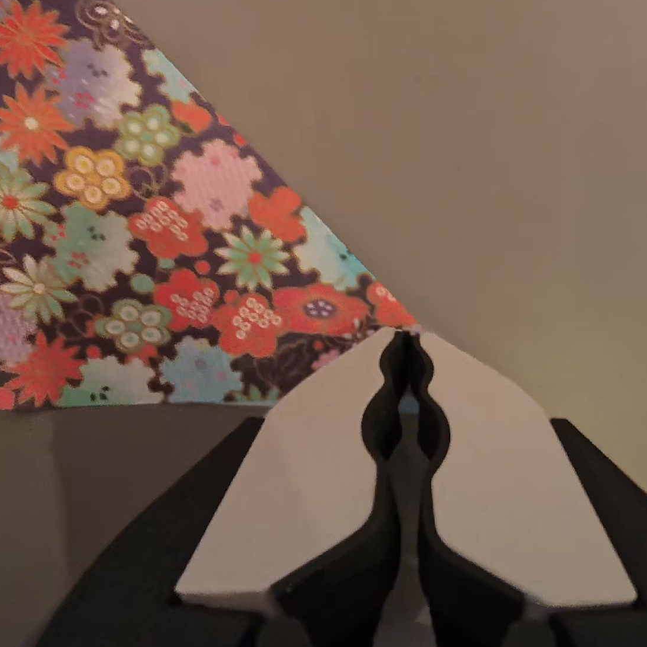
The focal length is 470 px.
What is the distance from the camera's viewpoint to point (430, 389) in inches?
3.86

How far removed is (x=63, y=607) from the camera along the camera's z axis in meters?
0.065

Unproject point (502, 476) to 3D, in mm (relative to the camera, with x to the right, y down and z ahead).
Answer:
(31, 26, 74)

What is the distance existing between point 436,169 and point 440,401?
0.082m

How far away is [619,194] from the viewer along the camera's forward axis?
5.47 inches

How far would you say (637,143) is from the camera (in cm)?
13.9

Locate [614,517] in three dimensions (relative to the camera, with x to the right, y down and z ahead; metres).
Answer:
(0.046, 0.030, 0.064)

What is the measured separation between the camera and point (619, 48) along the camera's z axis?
142mm

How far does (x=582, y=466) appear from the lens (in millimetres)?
74

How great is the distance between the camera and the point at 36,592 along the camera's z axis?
150mm

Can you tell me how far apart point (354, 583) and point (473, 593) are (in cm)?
1.7

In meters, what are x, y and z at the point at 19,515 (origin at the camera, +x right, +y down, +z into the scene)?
(-0.086, 0.058, 0.152)

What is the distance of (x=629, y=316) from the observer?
0.136 metres

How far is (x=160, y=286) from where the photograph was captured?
15.2 cm
